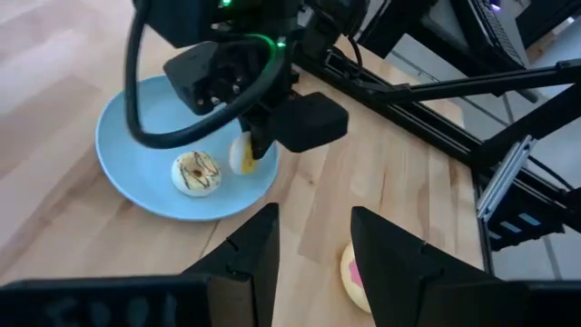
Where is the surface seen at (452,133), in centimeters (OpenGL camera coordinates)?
(30.0, 6.3, -55.1)

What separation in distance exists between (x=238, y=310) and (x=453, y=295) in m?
0.04

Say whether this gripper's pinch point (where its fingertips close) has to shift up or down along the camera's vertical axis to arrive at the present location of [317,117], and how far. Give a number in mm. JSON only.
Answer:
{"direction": "up", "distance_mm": 57}

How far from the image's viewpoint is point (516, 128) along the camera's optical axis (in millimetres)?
473

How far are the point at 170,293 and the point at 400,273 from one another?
2.19 inches

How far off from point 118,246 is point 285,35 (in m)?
0.23

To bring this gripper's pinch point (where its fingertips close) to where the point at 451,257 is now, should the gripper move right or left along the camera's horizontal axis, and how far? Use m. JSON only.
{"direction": "right", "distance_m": 0.028}

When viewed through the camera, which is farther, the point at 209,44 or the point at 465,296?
the point at 209,44

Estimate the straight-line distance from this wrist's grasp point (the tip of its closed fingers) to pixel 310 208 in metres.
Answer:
0.24

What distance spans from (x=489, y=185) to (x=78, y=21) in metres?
0.64

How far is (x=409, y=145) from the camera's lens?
49.9 cm

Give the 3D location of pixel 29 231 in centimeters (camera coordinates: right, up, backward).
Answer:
(-21.0, -5.1, -23.2)

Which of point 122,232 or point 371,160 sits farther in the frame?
point 371,160

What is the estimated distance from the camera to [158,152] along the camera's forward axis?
0.31m

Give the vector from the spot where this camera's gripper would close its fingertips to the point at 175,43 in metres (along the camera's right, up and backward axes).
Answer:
(-0.081, 0.094, -0.068)

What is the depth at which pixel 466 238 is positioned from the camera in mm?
436

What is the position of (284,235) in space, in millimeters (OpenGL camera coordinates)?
(-9, -74, -318)

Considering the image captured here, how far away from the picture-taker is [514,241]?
2.084 ft

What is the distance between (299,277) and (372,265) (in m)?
0.23

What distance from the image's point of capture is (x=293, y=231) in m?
0.33

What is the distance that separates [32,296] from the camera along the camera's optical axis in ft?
0.11

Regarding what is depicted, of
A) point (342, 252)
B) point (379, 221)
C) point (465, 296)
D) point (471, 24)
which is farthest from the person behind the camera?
point (471, 24)

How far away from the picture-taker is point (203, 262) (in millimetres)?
64

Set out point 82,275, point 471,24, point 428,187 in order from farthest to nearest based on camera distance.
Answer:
point 471,24
point 428,187
point 82,275

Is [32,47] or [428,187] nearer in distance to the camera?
[32,47]

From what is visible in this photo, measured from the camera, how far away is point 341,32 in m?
0.43

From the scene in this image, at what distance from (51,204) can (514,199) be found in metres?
0.70
